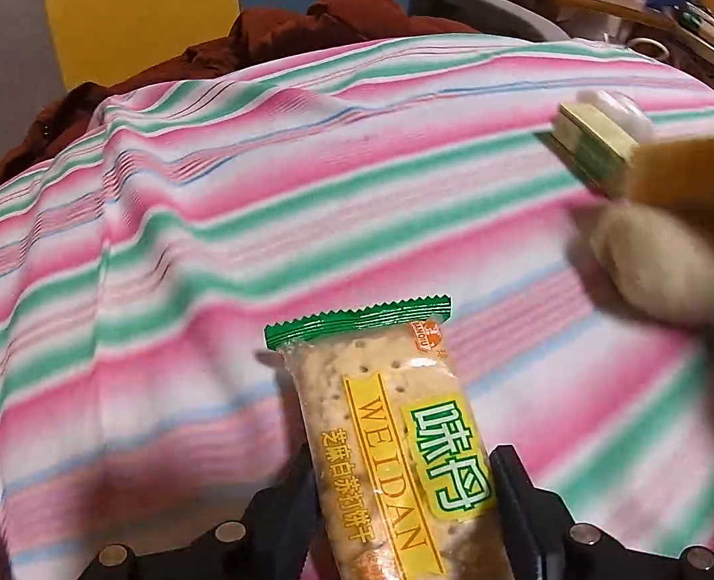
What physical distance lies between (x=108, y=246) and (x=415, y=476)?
0.19 meters

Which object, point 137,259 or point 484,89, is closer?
point 137,259

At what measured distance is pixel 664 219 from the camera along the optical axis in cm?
14.7

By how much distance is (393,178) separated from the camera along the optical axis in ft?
0.71

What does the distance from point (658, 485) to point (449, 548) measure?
9.6 centimetres

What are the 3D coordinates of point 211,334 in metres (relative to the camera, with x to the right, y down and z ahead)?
(-0.056, 0.016, 0.151)

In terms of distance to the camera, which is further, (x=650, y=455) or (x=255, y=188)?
(x=255, y=188)

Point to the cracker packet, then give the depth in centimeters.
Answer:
(400,465), 9.4 centimeters

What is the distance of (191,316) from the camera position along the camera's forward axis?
15.7 centimetres

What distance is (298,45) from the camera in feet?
1.33

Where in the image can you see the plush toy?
(697, 238)

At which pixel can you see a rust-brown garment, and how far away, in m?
(308,30), 0.382 m

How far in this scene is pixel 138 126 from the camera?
25.7 centimetres

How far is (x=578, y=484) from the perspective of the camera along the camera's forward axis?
0.12 meters

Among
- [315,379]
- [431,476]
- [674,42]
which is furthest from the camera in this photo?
[674,42]

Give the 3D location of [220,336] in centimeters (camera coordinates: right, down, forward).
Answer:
(-5.2, 1.6, 15.0)

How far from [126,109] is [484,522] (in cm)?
36.1

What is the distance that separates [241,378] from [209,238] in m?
0.08

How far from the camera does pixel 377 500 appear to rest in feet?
0.29

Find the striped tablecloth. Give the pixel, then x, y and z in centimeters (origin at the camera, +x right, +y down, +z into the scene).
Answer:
[160,223], at (-9.5, -3.4, 18.2)

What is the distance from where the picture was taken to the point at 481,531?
0.274ft
